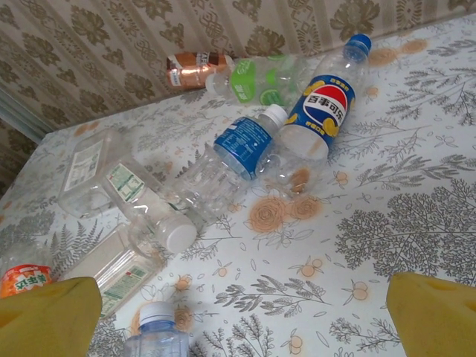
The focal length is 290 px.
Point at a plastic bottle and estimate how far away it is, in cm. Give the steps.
Position in the image: (305, 139)
Edges: (297, 101), (341, 123)
Span in the image = sqrt((341 - 297)^2 + (123 - 101)^2) = 49 px
Physical span: about 5.2 cm
Distance from the camera = focal length * physical span / span in the image = 290 * 5.2 / 49 = 30.8 cm
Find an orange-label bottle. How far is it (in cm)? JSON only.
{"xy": [27, 277], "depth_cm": 35.8}
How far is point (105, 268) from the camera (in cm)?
30.0
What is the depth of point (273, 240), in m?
0.300
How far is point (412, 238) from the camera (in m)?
0.247
